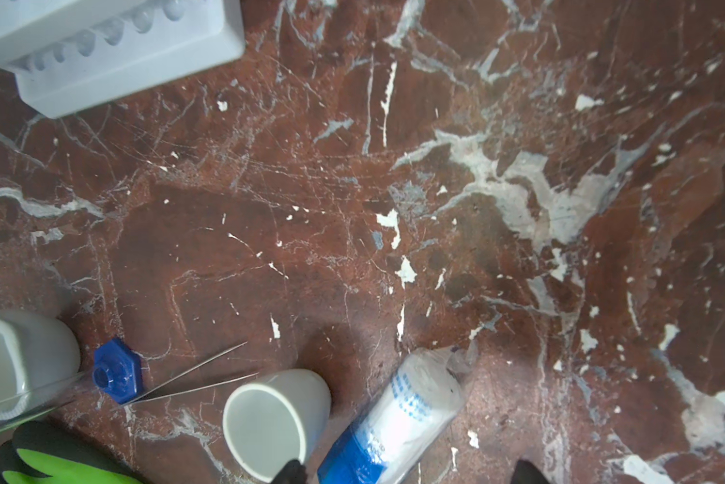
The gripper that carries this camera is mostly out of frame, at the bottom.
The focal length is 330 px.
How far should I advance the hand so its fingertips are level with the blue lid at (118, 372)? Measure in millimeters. 111 millimeters
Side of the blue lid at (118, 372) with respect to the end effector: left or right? left
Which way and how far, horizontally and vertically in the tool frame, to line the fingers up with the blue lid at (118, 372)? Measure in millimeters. left by 189 millimeters, down by 57 millimeters
